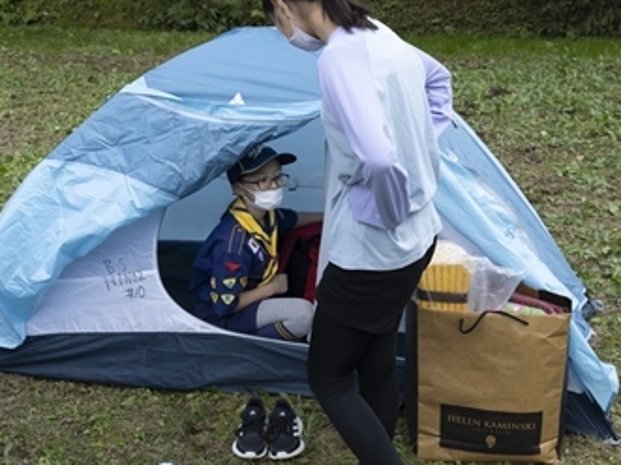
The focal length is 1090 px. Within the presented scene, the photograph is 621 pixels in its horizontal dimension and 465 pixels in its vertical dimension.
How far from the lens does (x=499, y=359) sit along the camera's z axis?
3251 millimetres

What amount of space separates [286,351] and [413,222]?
3.94 ft

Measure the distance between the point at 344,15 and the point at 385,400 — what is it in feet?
3.70

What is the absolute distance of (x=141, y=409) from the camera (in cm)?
379

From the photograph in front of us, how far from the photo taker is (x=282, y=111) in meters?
3.66

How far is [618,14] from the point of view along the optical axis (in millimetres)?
11425

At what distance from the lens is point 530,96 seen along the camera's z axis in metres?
8.14

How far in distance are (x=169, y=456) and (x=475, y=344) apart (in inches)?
41.2

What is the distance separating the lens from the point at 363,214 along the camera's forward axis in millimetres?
2649

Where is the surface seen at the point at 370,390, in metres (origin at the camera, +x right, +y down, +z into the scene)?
(0.17, 0.45, 3.12)

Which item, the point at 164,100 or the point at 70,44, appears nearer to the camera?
the point at 164,100

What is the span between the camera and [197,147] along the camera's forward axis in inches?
146

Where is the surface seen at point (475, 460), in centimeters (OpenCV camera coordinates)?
(50, 70, 342)

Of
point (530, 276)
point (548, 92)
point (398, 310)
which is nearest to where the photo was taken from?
point (398, 310)

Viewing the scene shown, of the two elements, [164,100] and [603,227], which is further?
[603,227]

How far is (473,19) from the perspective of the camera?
12208 mm

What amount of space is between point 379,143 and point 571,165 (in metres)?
4.20

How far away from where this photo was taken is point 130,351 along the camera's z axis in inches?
153

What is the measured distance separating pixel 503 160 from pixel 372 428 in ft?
12.9

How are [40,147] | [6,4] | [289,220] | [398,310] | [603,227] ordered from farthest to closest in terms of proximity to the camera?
[6,4] > [40,147] > [603,227] > [289,220] > [398,310]

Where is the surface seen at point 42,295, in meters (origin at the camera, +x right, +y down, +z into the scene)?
(-0.94, 0.22, 3.77)

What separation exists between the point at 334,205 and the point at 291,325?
3.64 ft

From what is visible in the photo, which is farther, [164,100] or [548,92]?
[548,92]
